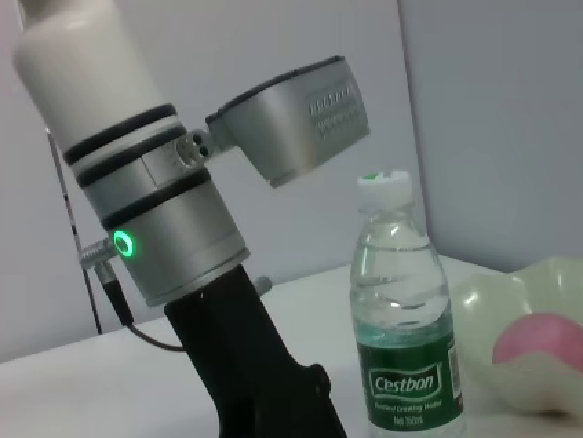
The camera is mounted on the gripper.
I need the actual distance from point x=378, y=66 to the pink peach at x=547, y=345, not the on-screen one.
51.3 cm
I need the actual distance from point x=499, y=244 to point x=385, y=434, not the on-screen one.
43.5 cm
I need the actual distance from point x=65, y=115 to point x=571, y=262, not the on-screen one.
44.0 cm
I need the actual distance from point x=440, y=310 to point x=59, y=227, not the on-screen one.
50.7 cm
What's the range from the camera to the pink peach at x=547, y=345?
51.5 cm
